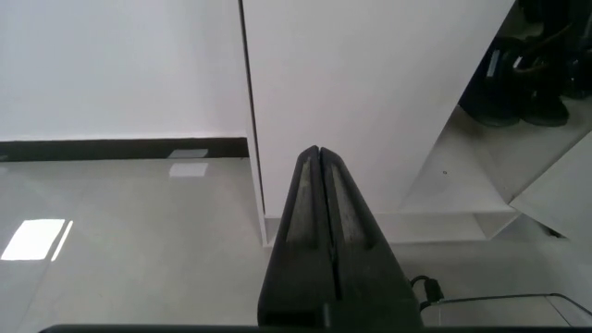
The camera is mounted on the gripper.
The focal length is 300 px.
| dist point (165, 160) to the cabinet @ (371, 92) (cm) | 46 |
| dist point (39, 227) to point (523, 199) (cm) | 79 |
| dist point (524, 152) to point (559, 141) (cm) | 6 |
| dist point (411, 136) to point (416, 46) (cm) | 11 |
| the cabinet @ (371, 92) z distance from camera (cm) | 29 |
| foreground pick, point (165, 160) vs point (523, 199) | point (523, 199) |
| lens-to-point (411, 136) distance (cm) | 33 |
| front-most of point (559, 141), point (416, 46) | point (416, 46) |
